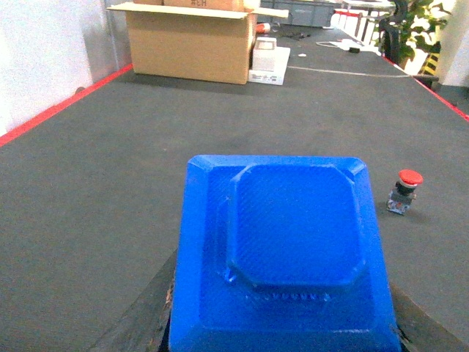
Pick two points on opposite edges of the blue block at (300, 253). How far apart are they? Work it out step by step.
True size ≈ 4.6 cm
Endpoints: (178, 253), (382, 253)
Size in the image = 382 - 178 = 204 px
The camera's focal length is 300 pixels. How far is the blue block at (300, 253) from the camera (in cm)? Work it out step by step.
Depth = focal length * true size / size in the image = 300 * 4.6 / 204 = 6.8 cm
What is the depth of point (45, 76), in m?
0.851
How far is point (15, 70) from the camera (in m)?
0.751
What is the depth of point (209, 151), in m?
0.679
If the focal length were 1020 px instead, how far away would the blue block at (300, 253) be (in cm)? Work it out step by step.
Depth = focal length * true size / size in the image = 1020 * 4.6 / 204 = 23.0 cm
